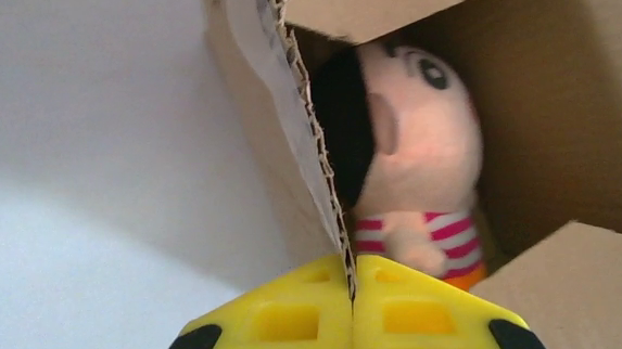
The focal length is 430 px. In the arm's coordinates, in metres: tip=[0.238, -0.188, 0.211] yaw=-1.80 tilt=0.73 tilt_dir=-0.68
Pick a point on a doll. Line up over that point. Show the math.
Doll: pixel (423, 141)
Going straight down, the gripper lands at: (244, 230)
Error right in the picture ≈ 0.065 m
Error up in the picture ≈ 0.043 m
Picture right, in the arm's axes = (cos(yaw), sin(yaw)) = (cos(-1.80), sin(-1.80)) = (-0.227, -0.974)
Picture up, in the arm's axes = (-sin(yaw), cos(yaw)) = (0.974, -0.227)
Move = error right · picture right + error up · picture up = 0.065 · (-0.227, -0.974) + 0.043 · (0.974, -0.227) = (0.027, -0.073) m
Goal = tip + move = (0.238, -0.188) + (0.027, -0.073) = (0.265, -0.261) m
Length of the move = √(0.027² + (-0.073)²) = 0.078 m
Lined up before the move (within 0.02 m)? 0.078 ≥ 0.02, so no
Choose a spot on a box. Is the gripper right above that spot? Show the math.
Box: pixel (575, 76)
Going straight down, the gripper lands at: (244, 230)
Error right in the picture ≈ 0.120 m
Error up in the picture ≈ 0.068 m
Picture right, in the arm's axes = (cos(yaw), sin(yaw)) = (cos(-1.80), sin(-1.80)) = (-0.227, -0.974)
Picture up, in the arm's axes = (-sin(yaw), cos(yaw)) = (0.974, -0.227)
Move = error right · picture right + error up · picture up = 0.120 · (-0.227, -0.974) + 0.068 · (0.974, -0.227) = (0.039, -0.132) m
Goal = tip + move = (0.238, -0.188) + (0.039, -0.132) = (0.277, -0.320) m
Length of the move = √(0.039² + (-0.132)²) = 0.138 m
Lined up (within 0.02 m)? 0.138 ≥ 0.02, so no
